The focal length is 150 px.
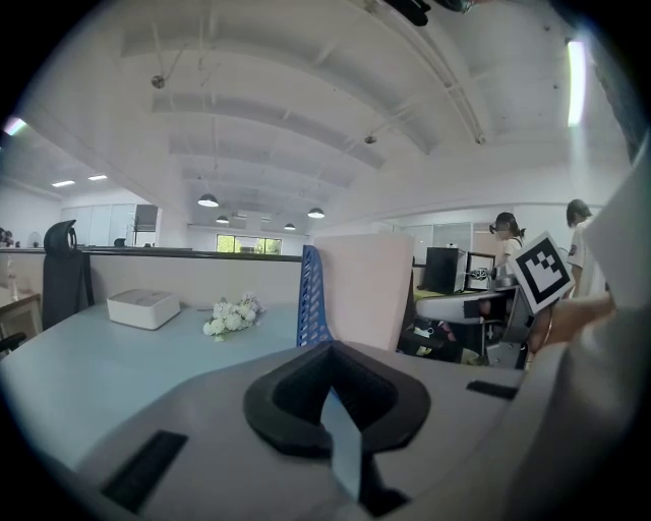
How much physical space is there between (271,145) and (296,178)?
140.4cm

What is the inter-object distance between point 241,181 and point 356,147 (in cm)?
364.2

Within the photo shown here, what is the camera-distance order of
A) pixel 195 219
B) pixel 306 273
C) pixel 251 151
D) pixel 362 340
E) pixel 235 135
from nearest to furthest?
pixel 362 340 < pixel 306 273 < pixel 235 135 < pixel 251 151 < pixel 195 219

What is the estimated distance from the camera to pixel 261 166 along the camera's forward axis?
3.703m

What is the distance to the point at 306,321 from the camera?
35.5 centimetres

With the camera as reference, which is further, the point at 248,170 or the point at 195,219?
the point at 195,219

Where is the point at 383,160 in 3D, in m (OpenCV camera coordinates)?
(1.419, -2.600, 3.360)

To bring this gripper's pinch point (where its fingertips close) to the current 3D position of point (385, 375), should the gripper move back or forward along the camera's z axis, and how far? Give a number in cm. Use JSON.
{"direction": "back", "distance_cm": 5.1}

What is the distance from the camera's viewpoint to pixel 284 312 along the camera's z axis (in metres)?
0.699

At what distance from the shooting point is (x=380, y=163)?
138.21 inches

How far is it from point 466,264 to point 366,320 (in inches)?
76.46

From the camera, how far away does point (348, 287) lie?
0.290 meters

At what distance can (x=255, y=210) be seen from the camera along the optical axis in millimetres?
5591

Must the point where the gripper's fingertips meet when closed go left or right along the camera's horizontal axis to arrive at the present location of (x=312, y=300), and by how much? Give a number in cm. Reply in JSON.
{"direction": "left", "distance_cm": 4.2}

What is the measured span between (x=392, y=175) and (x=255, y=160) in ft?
11.928

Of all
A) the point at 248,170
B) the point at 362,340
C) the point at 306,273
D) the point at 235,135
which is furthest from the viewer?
the point at 248,170

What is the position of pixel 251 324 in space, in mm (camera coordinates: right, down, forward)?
(-291, 236, 528)

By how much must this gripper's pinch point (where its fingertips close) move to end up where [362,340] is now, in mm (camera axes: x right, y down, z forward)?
(54, 88, 147)

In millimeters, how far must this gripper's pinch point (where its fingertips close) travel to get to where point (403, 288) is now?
162

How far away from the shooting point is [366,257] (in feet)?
0.871

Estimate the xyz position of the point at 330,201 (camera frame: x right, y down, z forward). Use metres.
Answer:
(0.076, -2.314, 5.645)

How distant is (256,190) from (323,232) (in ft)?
9.630

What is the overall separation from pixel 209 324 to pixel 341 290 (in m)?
0.451

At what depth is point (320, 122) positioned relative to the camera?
95.83 inches

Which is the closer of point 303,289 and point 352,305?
point 352,305

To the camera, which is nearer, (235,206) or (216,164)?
(216,164)

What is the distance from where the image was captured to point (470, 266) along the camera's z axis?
4.657 feet
